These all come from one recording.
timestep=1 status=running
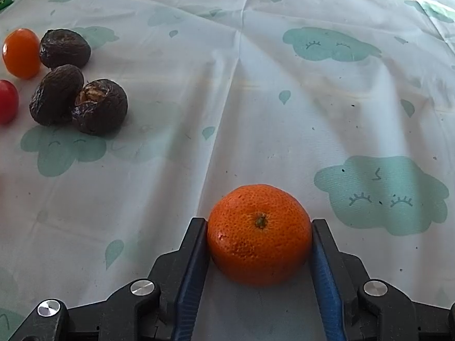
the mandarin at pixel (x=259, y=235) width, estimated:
1.4 inches
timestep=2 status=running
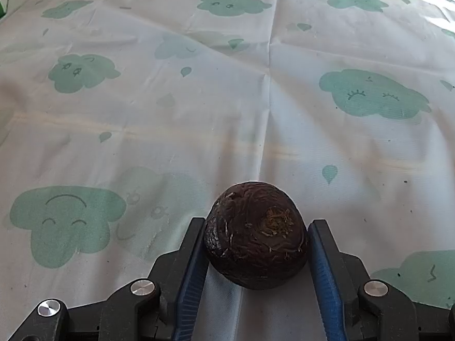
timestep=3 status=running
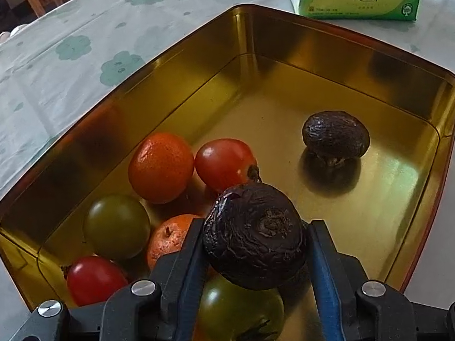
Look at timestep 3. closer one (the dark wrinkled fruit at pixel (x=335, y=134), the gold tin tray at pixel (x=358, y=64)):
the dark wrinkled fruit
